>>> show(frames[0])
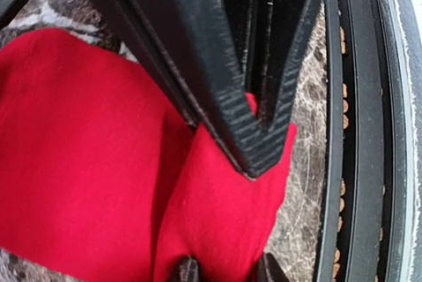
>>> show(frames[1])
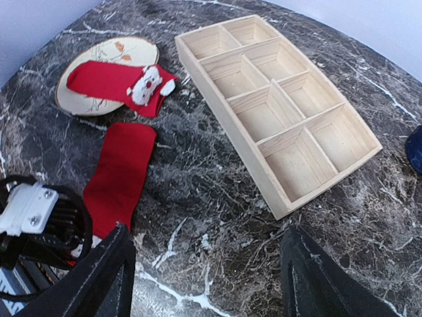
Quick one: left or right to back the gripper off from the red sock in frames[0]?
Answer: Right.
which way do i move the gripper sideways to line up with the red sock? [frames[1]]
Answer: Left.
